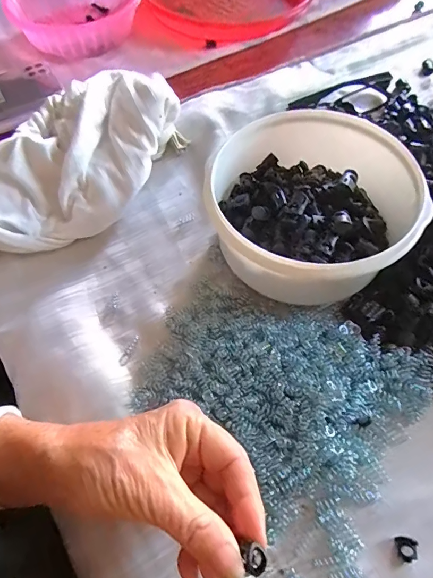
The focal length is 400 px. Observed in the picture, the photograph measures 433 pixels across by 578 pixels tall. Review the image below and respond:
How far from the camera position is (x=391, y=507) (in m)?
0.271

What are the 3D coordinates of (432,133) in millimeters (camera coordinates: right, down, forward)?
(204, -148, 382)

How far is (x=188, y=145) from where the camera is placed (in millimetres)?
426

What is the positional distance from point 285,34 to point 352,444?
550 millimetres

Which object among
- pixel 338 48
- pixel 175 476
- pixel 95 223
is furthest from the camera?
pixel 338 48

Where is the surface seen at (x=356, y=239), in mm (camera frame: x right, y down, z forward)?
(100, -36, 289)

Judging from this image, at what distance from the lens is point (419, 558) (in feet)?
0.846

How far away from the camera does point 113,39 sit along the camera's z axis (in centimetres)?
55.5

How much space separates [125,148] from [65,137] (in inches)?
2.55

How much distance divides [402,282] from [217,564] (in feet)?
0.815

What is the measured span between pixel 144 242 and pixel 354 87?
314mm

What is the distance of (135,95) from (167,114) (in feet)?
0.113

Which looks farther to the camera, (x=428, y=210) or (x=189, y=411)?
(x=428, y=210)

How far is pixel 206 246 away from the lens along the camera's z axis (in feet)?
1.214

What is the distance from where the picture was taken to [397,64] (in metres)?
0.509

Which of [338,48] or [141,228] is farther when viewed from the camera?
[338,48]

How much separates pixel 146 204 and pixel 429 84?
1.246 ft

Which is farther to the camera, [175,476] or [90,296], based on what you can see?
[90,296]

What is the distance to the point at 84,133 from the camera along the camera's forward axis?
37.5 cm

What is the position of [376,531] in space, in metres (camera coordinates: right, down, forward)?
(0.104, 0.158, 0.264)

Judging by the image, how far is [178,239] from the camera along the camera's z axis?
1.252ft

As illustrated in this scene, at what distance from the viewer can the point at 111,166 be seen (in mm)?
389

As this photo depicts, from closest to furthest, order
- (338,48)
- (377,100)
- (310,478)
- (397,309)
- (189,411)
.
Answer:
(189,411), (310,478), (397,309), (377,100), (338,48)
